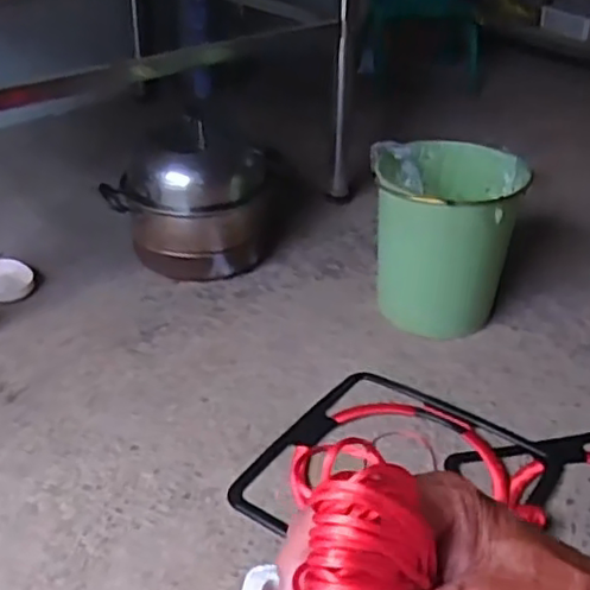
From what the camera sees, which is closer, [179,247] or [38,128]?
[179,247]

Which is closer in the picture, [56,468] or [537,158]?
[56,468]

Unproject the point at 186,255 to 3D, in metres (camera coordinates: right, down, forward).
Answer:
(-0.198, -0.071, 1.339)

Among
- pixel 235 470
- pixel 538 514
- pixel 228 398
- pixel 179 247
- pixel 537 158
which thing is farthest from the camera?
pixel 537 158

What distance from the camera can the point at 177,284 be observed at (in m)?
1.37

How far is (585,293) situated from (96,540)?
0.94 m

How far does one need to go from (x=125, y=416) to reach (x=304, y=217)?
2.101 feet

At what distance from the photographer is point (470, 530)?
26.4 centimetres

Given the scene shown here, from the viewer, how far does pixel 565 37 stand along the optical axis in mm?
2314

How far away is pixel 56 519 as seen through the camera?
908 mm

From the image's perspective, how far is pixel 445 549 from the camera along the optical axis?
0.856 ft

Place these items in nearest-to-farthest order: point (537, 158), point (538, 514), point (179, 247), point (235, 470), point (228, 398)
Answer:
point (538, 514), point (235, 470), point (228, 398), point (179, 247), point (537, 158)

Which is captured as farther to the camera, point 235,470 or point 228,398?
point 228,398

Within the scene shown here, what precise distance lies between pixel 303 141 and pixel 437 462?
90.3 cm

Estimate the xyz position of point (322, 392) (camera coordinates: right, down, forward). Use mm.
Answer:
(42, 151, 1139)

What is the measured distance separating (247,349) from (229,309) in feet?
0.40

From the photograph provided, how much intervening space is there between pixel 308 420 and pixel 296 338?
0.633ft

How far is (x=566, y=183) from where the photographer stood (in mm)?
1644

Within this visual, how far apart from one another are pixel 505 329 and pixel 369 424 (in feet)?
1.14

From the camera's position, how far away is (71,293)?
1.34 meters

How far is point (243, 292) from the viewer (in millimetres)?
1347

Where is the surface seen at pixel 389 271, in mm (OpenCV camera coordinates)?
(155, -38, 1207)

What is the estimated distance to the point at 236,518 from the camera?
917mm
